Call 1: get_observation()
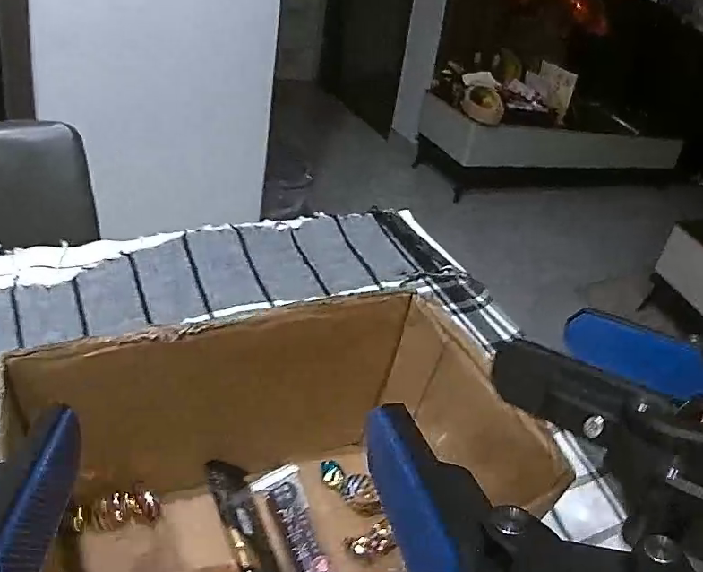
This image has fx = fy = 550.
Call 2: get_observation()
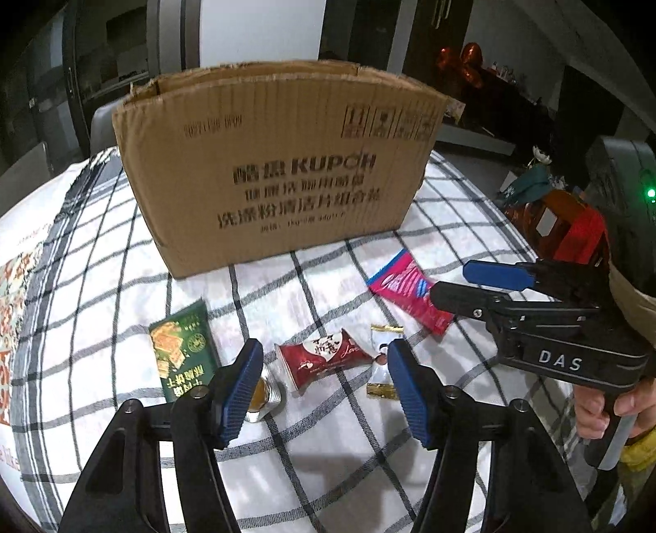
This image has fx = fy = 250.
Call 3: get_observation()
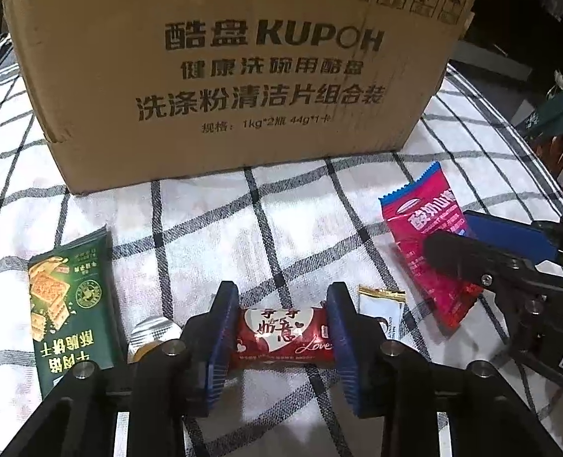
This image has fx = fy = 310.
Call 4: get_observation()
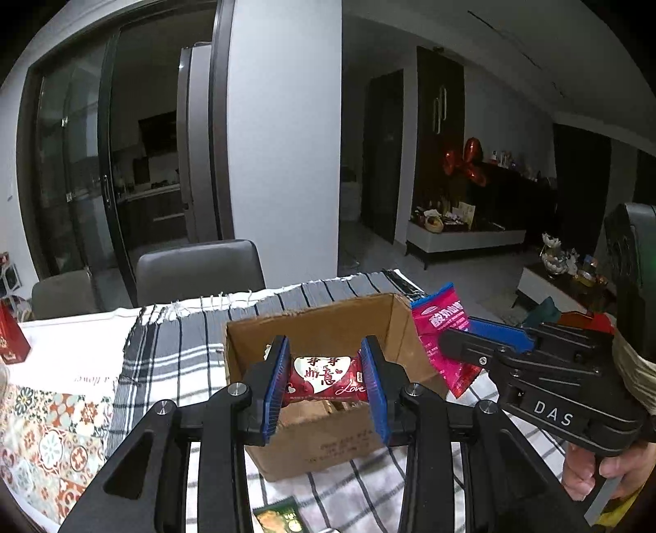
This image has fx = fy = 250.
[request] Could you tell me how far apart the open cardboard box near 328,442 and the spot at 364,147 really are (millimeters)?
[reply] 3582
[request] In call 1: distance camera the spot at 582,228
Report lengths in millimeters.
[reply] 2530
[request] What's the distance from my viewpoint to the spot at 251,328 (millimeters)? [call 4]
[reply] 284
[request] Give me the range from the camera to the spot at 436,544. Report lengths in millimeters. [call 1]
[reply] 78
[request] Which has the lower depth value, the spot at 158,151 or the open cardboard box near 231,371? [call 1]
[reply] open cardboard box near 231,371
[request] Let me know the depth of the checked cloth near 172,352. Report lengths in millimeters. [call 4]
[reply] 417
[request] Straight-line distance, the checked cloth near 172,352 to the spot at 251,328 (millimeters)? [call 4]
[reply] 268
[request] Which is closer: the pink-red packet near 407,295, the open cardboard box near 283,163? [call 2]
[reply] open cardboard box
